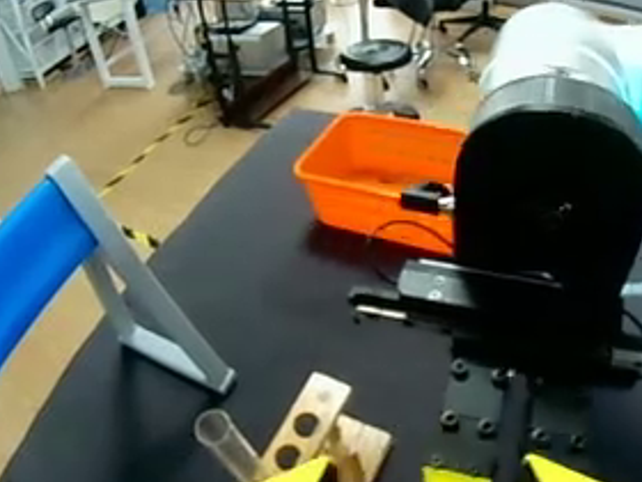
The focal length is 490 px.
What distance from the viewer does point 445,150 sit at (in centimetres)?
61.8

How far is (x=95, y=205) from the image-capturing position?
1.170ft

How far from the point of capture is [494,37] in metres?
2.853

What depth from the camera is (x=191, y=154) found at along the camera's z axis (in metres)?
2.300

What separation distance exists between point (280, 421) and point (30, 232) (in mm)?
287

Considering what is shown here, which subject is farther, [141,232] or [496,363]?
[141,232]

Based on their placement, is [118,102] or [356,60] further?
[118,102]

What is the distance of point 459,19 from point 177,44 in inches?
84.56

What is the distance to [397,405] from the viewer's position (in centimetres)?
44.5

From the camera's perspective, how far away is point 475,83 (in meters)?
2.403

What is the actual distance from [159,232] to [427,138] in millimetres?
1532

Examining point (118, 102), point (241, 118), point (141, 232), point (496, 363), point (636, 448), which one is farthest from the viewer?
point (118, 102)

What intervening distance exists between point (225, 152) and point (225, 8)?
67.0cm

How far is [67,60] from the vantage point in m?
3.996

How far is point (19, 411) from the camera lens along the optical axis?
1418 mm

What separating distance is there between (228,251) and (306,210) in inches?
4.73

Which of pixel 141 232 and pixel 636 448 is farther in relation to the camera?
pixel 141 232

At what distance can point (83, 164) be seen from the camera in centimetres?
247.3

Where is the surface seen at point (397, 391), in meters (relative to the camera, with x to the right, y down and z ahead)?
(0.072, 0.147, 0.456)

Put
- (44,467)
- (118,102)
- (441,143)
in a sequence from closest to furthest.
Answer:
(44,467), (441,143), (118,102)

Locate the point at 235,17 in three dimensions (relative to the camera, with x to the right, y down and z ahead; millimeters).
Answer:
(-585, -1372, 2773)

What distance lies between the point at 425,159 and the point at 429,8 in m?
1.544

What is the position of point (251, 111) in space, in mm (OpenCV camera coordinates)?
(-374, -659, 2431)
